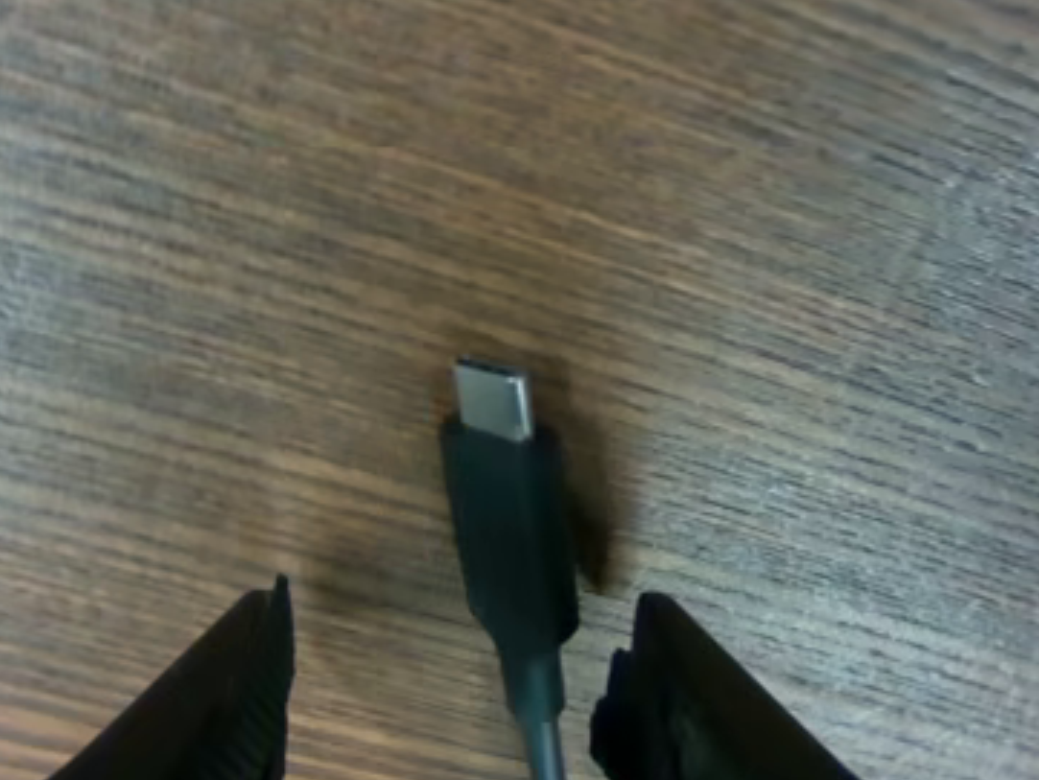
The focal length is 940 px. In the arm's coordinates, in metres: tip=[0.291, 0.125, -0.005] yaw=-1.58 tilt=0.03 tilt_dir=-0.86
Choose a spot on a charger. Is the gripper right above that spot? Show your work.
Charger: at (513, 533)
Spot straight below the gripper: (457, 603)
Error right in the picture ≈ 0.005 m
Error up in the picture ≈ 0.010 m
Picture right, in the arm's axes = (cos(yaw), sin(yaw)) = (cos(-1.58), sin(-1.58)) = (-0.009, -1.000)
Picture up, in the arm's axes = (-sin(yaw), cos(yaw)) = (1.000, -0.009)
Move = error right × picture right + error up × picture up = 0.005 × (-0.009, -1.000) + 0.010 × (1.000, -0.009) = (0.010, -0.005) m
Goal = tip + move = (0.291, 0.125) + (0.010, -0.005) = (0.301, 0.120) m
Length of the move = √(0.010² + (-0.005)²) = 0.011 m
Lined up (within 0.02 m)? 0.011 < 0.02, so yes
